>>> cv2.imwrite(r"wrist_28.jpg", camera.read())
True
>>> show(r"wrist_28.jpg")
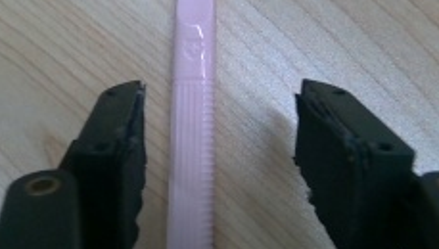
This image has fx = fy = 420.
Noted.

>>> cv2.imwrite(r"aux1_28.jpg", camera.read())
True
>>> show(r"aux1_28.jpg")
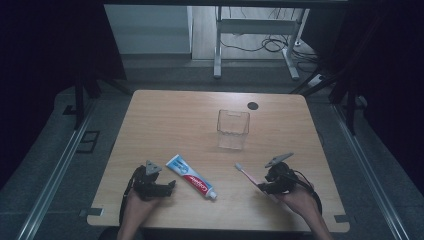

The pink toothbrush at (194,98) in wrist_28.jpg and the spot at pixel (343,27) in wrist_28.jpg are 5.2cm apart.
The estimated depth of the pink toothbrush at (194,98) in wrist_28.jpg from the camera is 12.8cm.
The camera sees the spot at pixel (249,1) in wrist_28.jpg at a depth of 13.2cm.
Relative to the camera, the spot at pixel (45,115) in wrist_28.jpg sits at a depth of 12.8cm.
